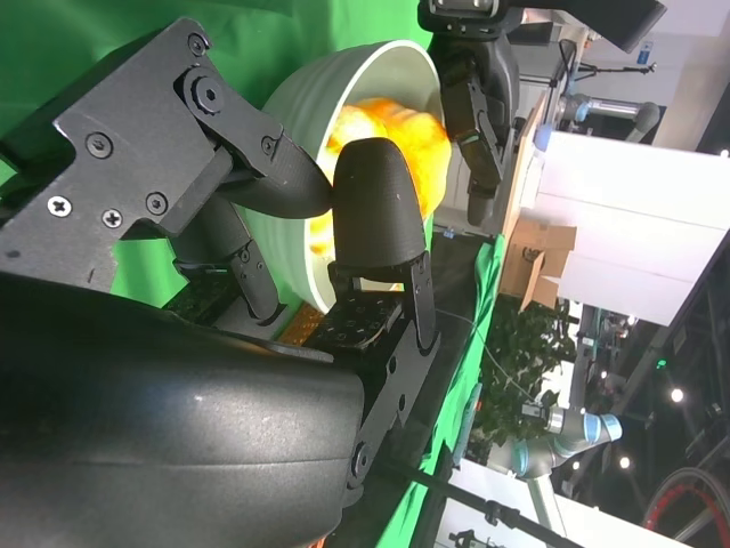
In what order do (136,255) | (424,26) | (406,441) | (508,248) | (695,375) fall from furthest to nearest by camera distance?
(695,375), (508,248), (406,441), (424,26), (136,255)

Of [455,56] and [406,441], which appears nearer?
[455,56]

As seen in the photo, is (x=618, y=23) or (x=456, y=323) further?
(x=456, y=323)

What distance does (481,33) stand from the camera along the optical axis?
350 millimetres

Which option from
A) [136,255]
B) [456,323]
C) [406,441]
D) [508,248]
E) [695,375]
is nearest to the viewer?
[136,255]

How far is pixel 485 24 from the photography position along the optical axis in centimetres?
34.6

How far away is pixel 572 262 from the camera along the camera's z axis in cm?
269.6

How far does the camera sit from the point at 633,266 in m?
2.564

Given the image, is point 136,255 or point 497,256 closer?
point 136,255

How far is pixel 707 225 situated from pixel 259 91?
8.723 ft

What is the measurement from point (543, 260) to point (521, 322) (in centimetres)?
230.9

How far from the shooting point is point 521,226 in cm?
254.9

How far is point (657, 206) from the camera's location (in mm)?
2290

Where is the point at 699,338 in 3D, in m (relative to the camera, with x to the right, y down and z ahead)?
(3.393, 0.674, 4.515)

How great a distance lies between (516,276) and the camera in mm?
2543

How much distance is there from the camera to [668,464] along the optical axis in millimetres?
4518

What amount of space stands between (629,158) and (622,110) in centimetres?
52.8

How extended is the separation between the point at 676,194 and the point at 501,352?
2.665 metres

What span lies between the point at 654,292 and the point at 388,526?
245.4cm

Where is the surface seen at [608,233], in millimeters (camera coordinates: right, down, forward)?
(1348, -223, 2492)

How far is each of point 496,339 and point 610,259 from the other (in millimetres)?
2174

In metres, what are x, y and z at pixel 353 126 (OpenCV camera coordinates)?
(-0.012, -0.101, 0.306)

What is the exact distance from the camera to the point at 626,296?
106.69 inches
